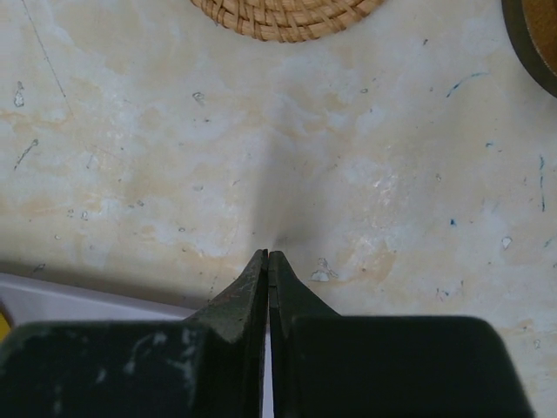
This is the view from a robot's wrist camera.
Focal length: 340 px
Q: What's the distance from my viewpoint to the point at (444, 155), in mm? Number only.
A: 142
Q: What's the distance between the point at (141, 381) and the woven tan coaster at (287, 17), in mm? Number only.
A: 132
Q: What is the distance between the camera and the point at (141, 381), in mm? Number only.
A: 30
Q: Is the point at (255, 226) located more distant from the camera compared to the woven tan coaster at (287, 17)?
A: yes
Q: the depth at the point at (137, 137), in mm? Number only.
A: 147
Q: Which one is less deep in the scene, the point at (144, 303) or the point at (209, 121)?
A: point at (209, 121)
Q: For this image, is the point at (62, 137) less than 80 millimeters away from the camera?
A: no
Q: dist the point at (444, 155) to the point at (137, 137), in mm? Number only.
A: 131
